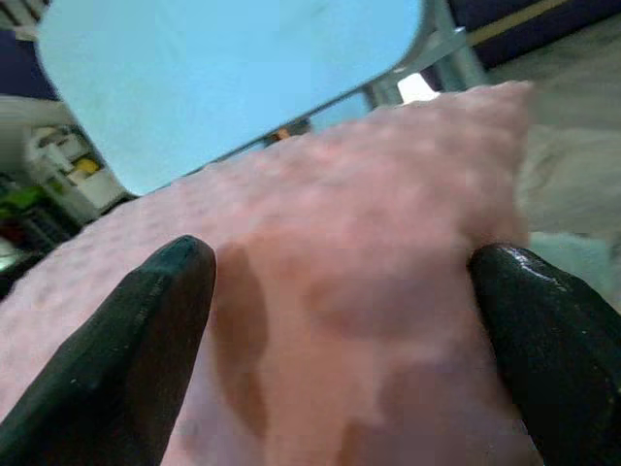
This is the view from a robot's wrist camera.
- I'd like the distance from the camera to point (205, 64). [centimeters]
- 32.4 cm.
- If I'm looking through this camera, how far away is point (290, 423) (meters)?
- 0.086 m.
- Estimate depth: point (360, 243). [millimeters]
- 99 mm.
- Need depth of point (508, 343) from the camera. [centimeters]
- 8.4 cm.
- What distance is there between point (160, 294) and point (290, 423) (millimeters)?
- 41 mm.
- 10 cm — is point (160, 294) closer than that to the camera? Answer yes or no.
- Yes.
